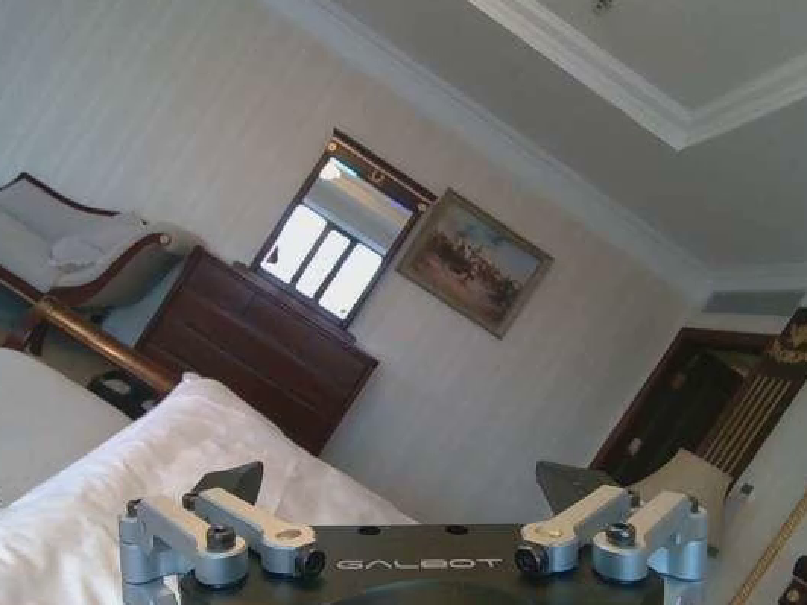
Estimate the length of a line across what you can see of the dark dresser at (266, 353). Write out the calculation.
Physical size ≈ 111.3 cm
Endpoints: (169, 295), (350, 404)
Size in the image = √((350 - 169)² + (404 - 295)²) = 211 px
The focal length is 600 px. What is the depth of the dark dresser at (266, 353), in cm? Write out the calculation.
Depth = focal length · physical size / size in the image = 600 · 111.3 / 211 = 316.5 cm
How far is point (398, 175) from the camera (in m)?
3.562
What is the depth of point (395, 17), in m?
3.168
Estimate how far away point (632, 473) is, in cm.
356.0
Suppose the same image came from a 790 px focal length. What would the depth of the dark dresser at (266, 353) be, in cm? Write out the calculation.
Depth = focal length · physical size / size in the image = 790 · 111.3 / 211 = 416.7 cm
